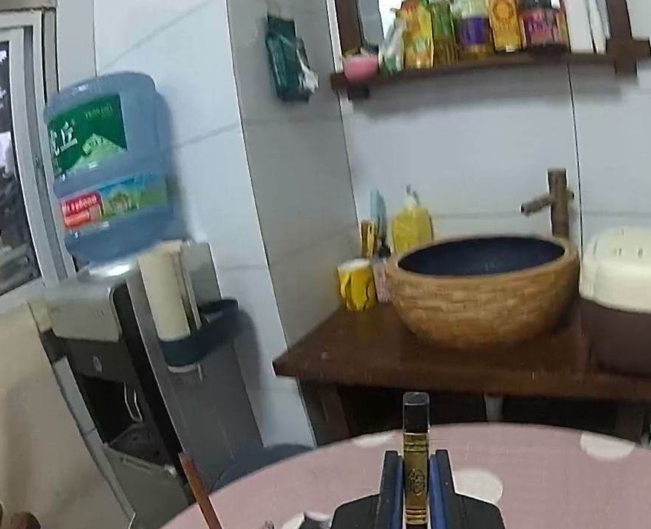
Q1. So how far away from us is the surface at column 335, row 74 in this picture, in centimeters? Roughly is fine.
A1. 113 centimeters

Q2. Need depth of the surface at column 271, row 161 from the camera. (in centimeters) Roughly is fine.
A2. 98 centimeters

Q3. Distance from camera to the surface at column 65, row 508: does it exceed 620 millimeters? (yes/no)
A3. yes

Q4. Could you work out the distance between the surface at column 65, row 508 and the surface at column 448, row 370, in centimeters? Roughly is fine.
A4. 100 centimeters

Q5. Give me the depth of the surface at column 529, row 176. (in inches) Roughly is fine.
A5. 40 inches

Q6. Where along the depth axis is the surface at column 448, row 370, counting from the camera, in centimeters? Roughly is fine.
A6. 74 centimeters

